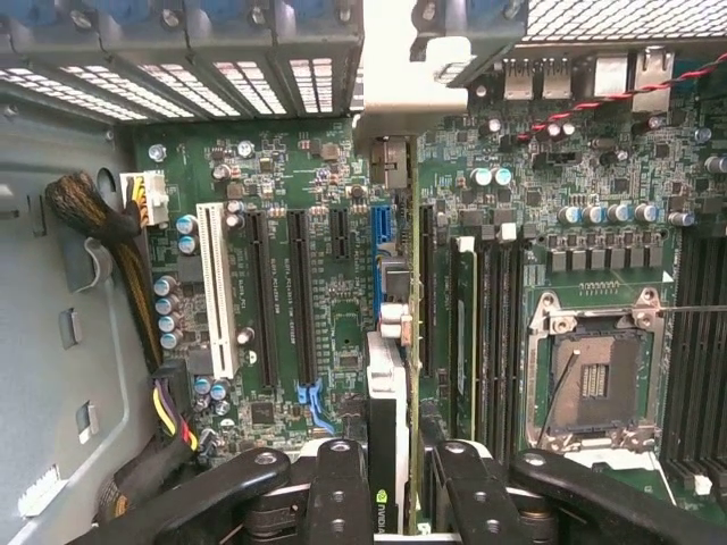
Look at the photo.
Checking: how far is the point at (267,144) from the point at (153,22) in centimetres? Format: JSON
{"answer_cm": 11.2}
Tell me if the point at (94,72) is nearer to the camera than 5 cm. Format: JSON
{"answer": false}
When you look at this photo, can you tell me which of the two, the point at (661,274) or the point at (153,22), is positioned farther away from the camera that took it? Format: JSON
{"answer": "point at (661,274)"}
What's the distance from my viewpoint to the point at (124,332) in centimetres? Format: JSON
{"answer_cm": 20.7}
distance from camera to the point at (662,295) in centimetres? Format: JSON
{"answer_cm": 24.0}
